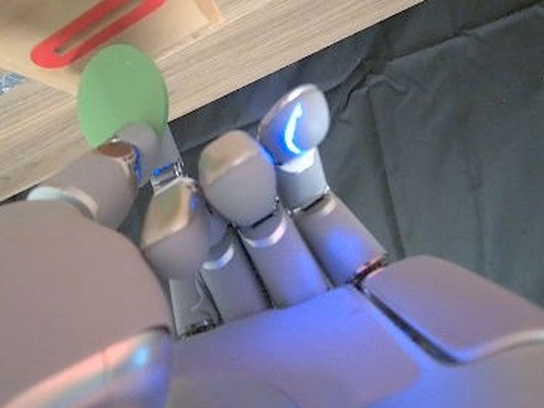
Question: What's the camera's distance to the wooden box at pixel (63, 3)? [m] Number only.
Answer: 0.12

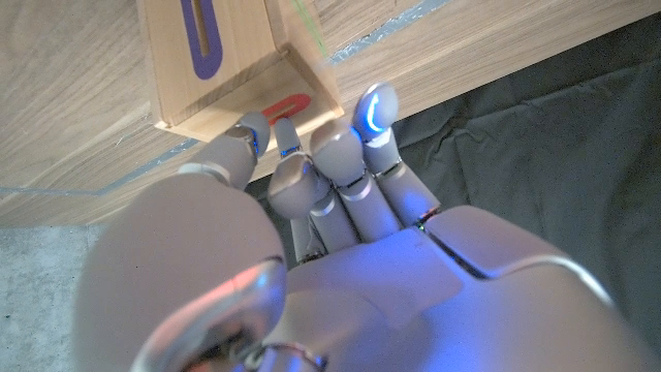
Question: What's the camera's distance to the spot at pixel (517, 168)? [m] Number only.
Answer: 0.43

